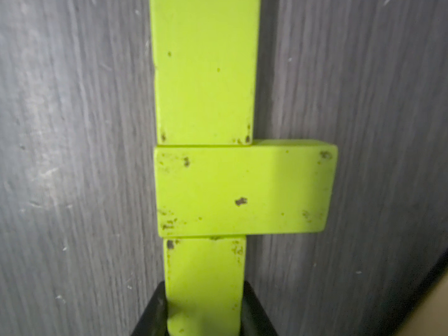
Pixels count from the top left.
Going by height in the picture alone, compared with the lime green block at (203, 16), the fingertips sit lower.
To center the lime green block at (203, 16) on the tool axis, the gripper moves 0.2 cm to the left and 9.7 cm up.
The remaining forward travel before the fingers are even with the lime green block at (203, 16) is 0.6 cm.
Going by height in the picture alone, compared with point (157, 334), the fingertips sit higher.
